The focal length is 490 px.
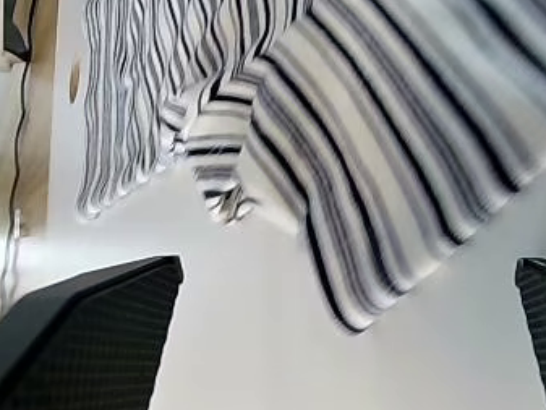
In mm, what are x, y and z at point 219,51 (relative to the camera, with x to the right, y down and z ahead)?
(-20, -61, 210)

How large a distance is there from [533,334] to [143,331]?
0.069 metres

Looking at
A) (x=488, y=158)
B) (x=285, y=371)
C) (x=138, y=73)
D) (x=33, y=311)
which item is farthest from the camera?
(x=138, y=73)

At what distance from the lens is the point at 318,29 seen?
0.459ft

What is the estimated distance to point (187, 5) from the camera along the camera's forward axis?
0.259m

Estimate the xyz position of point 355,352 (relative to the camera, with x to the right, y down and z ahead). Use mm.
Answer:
(23, 41, 133)

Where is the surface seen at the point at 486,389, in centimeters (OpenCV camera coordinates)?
(4.6, 4.0, 9.8)

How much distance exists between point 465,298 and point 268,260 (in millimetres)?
84

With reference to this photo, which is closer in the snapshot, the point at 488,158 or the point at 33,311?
the point at 33,311

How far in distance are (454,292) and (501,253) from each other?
0.049 feet

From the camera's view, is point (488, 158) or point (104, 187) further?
point (104, 187)

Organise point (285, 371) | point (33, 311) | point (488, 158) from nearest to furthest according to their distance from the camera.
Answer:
point (33, 311) → point (488, 158) → point (285, 371)

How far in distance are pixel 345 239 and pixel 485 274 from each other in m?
0.039

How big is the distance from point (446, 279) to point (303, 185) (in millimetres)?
50

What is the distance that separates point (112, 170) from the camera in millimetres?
364

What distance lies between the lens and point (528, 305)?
3.27 inches

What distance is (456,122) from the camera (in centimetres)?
10.4

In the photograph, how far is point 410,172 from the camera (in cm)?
11.3

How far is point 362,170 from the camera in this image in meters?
0.123

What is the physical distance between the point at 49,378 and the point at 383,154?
0.083 metres

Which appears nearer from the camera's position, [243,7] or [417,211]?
[417,211]

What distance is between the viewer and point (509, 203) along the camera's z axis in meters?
0.096

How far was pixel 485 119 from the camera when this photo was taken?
0.099m
